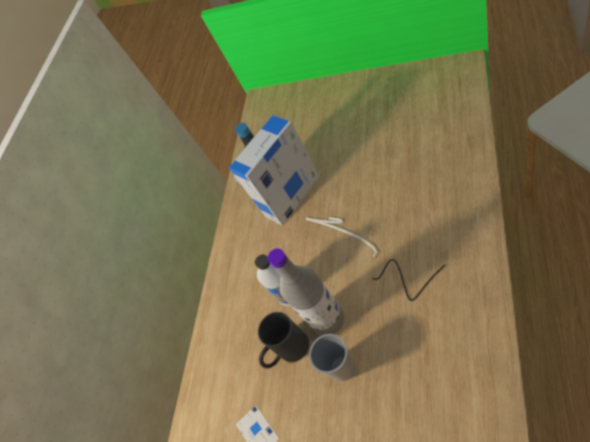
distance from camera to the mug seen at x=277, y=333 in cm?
roughly 107 cm
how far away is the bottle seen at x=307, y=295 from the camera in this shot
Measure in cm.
roughly 91 cm
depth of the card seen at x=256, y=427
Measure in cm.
roughly 101 cm
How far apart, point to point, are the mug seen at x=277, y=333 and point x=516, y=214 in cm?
roughly 130 cm
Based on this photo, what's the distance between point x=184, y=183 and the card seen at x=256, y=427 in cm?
roughly 99 cm
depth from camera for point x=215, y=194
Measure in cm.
roughly 198 cm
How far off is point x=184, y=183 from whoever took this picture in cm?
roughly 178 cm
